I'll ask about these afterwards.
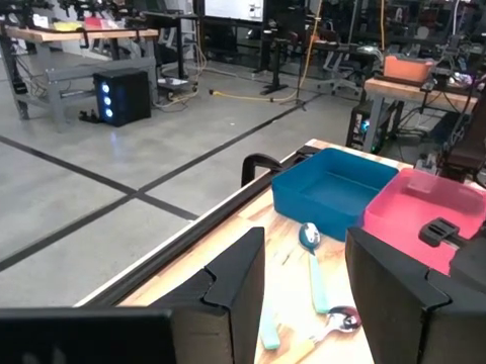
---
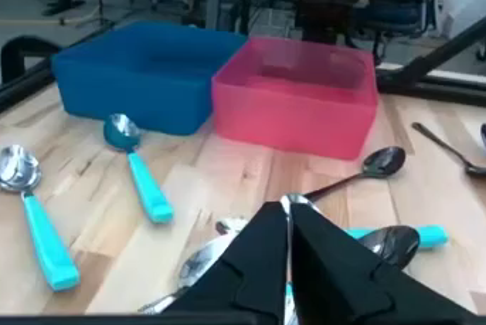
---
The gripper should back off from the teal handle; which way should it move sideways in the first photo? left
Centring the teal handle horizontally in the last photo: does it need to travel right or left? right
